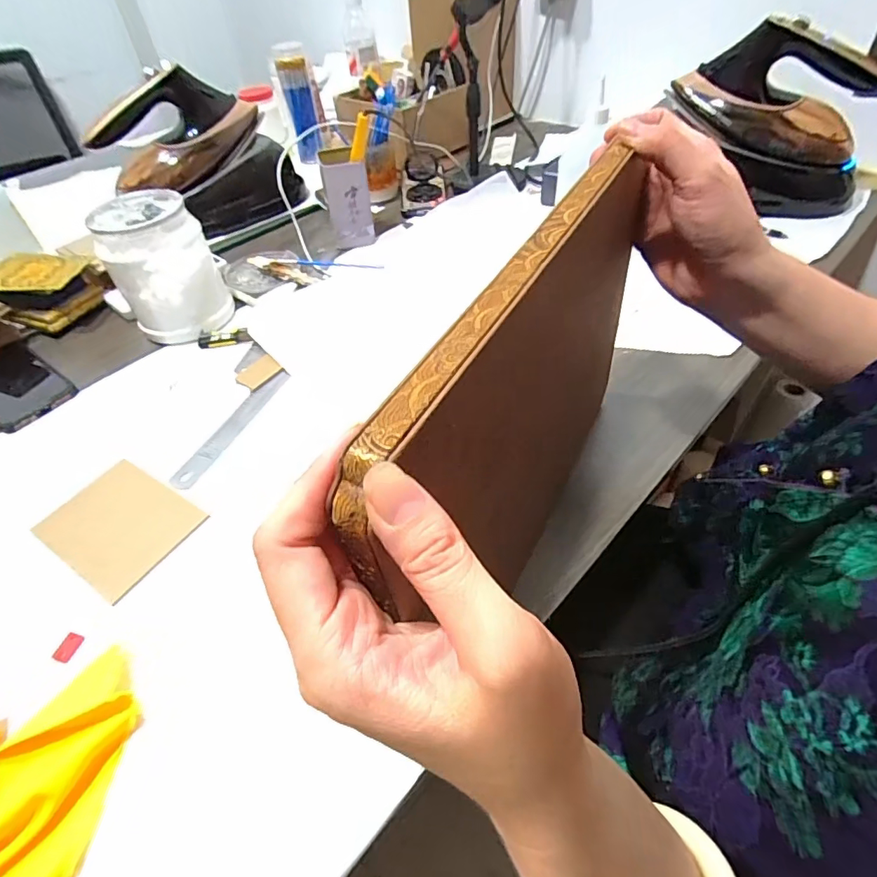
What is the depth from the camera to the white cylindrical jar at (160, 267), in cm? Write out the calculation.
Edges: (123, 194), (196, 340)
True size across the line of sight: about 20.3 cm
Apparent size = sqrt((196 - 123)^2 + (340 - 194)^2) = 163 px
Focal length: about 490 px
Depth = focal length * true size / apparent size = 490 * 20.3 / 163 = 61.0 cm
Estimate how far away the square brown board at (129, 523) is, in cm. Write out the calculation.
Edges: (76, 573), (170, 486)
True size across the line of sight: about 11.4 cm
Apparent size = sqrt((170 - 76)^2 + (573 - 486)^2) = 128 px
Depth = focal length * true size / apparent size = 490 * 11.4 / 128 = 43.6 cm
